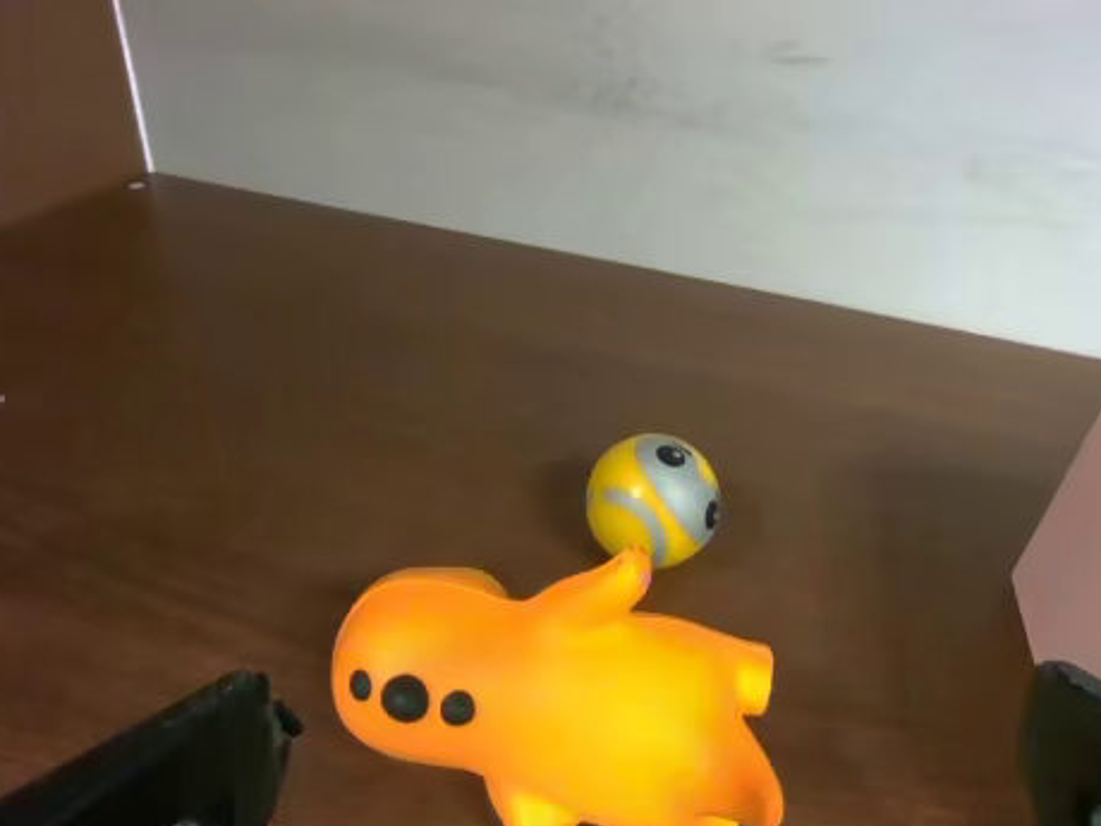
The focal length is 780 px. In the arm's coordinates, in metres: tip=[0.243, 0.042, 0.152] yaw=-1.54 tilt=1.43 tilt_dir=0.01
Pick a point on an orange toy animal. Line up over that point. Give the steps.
Orange toy animal: pixel (568, 695)
Going straight down, the gripper lands: below the image
Offset right in the image ≈ -0.011 m
Offset up in the image ≈ 0.077 m
Image right, in the arm's axes = (cos(yaw), sin(yaw)) = (cos(-1.54), sin(-1.54)) = (0.031, -1.000)
Image up, in the arm's axes = (-sin(yaw), cos(yaw)) = (1.000, 0.031)
Move = offset right × image right + offset up × image up = -0.011 × (0.031, -1.000) + 0.077 × (1.000, 0.031) = (0.077, 0.013) m
Goal = tip + move = (0.243, 0.042) + (0.077, 0.013) = (0.320, 0.055) m
Distance to move = √(0.077² + 0.013²) = 0.078 m
Lined up to begin with (within 0.02 m)? 0.078 ≥ 0.02, so no
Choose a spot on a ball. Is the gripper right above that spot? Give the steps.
Ball: pixel (652, 489)
Going straight down, the gripper lands: below the image
Offset right in the image ≈ 0.013 m
Offset up in the image ≈ 0.182 m
Image right, in the arm's axes = (cos(yaw), sin(yaw)) = (cos(-1.54), sin(-1.54)) = (0.031, -1.000)
Image up, in the arm's axes = (-sin(yaw), cos(yaw)) = (1.000, 0.031)
Move = offset right × image right + offset up × image up = 0.013 × (0.031, -1.000) + 0.182 × (1.000, 0.031) = (0.182, -0.007) m
Goal = tip + move = (0.243, 0.042) + (0.182, -0.007) = (0.425, 0.035) m
Distance to move = √(0.182² + (-0.007)²) = 0.182 m
Lined up (within 0.02 m)? 0.182 ≥ 0.02, so no
